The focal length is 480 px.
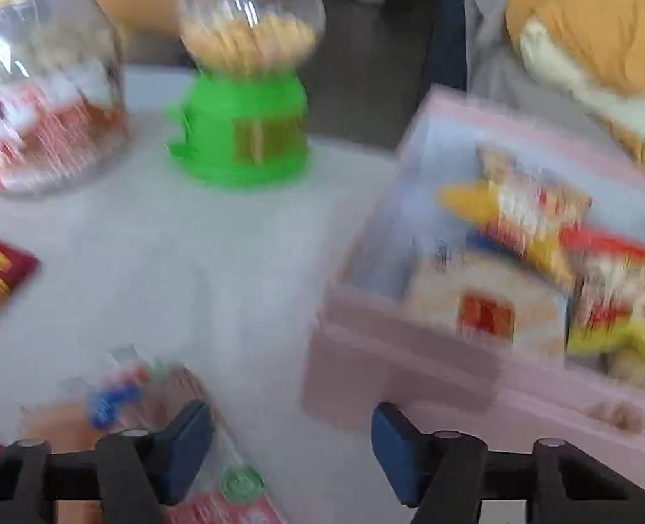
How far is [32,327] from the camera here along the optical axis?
19.3cm

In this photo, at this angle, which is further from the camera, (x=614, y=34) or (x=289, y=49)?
(x=614, y=34)

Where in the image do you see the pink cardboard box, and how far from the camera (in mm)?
(506, 390), 137 mm

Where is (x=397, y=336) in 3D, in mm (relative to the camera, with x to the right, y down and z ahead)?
(23, 22, 142)

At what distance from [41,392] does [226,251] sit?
0.118 meters

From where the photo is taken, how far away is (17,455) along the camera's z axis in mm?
71

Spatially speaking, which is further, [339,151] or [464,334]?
[339,151]

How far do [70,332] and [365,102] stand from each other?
1705mm

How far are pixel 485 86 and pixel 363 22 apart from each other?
79.54 inches

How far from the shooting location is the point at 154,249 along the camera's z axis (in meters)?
0.241

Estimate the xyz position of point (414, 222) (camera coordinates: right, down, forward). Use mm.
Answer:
(53, -23, 272)

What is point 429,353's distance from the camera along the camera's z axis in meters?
0.141

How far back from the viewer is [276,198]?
285mm

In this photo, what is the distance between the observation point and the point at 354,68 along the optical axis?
79.68 inches

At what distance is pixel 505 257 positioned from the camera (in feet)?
0.743

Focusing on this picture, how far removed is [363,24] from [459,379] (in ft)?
9.794

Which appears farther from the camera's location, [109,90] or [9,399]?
[109,90]

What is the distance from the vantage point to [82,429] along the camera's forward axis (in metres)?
0.150
